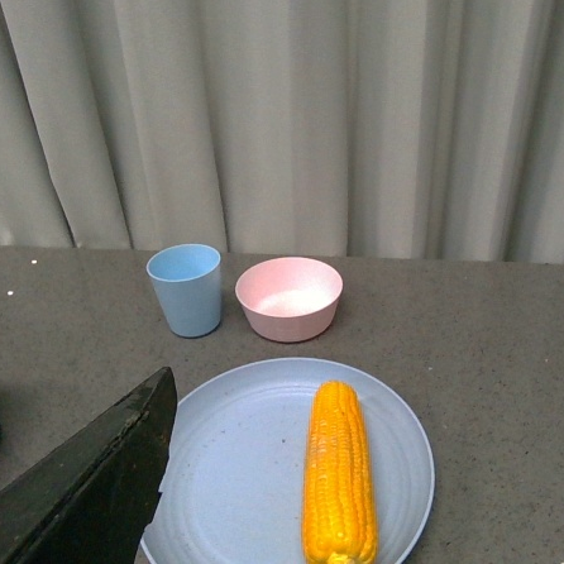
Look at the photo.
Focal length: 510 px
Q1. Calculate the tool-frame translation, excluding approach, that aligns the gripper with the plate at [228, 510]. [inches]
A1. Move the gripper 3.4 in to the left and 10.8 in down.

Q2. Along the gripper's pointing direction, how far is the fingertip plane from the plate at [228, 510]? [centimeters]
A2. Approximately 15.5 cm.

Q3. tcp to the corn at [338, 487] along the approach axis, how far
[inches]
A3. The corn at [338, 487]: 5.6 in.

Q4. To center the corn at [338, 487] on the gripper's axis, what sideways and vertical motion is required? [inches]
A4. In the gripper's own frame, pointing the fingers straight at the corn at [338, 487] calls for a shift of 0.2 in to the left and 9.0 in down.

